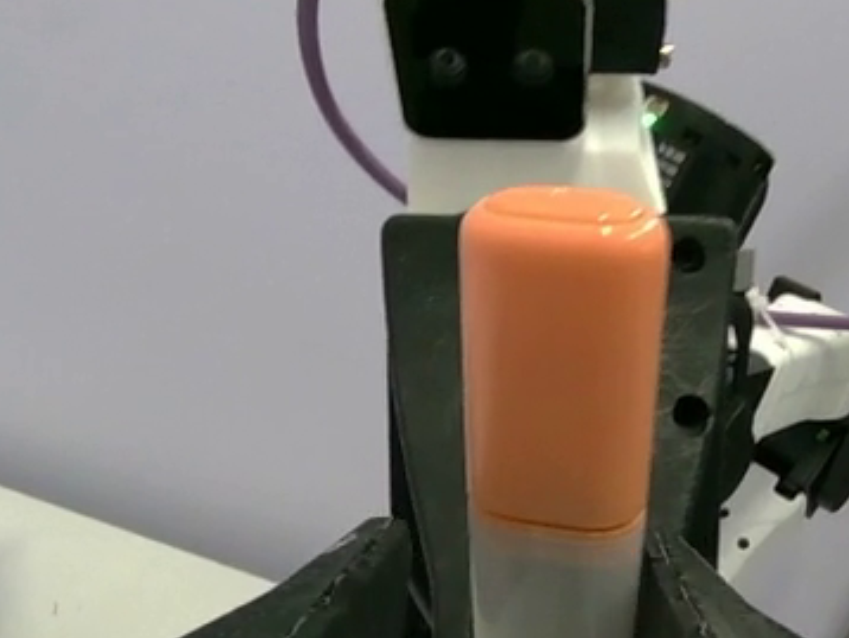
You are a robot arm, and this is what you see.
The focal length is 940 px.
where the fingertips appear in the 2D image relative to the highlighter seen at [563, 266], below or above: below
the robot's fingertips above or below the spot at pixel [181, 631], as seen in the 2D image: above
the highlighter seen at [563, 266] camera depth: 10.9cm
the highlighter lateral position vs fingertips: right: 0.7cm
